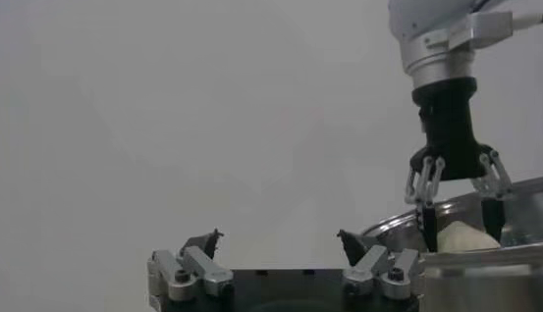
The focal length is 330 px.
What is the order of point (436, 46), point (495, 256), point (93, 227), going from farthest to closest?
point (93, 227), point (436, 46), point (495, 256)

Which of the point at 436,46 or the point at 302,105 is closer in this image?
the point at 436,46

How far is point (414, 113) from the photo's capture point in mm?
720

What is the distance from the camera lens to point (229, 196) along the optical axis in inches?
24.05

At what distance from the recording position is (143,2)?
616mm

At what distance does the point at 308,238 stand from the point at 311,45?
0.398 m

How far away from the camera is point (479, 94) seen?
2.484 ft

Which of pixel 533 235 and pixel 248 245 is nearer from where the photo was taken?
pixel 533 235

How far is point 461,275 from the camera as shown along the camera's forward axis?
0.643 feet

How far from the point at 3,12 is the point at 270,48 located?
1.593ft

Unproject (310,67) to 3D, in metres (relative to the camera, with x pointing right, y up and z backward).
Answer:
(0.081, 0.184, -0.684)

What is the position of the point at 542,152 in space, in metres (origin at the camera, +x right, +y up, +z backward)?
(0.624, 0.007, -0.760)

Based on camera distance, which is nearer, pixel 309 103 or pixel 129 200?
pixel 129 200

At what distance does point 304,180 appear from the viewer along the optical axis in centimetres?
65.0

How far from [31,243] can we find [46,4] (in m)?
0.426

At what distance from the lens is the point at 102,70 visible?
0.590m

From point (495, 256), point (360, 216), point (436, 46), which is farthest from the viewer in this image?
point (360, 216)

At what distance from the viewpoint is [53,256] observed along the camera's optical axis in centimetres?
53.0

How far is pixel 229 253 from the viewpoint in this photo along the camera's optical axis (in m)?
0.596

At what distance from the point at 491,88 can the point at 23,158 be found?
0.979 m

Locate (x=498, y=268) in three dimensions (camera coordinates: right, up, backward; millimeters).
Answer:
(129, -64, -185)

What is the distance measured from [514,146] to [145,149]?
80.0 cm

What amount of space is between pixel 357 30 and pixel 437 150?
427mm
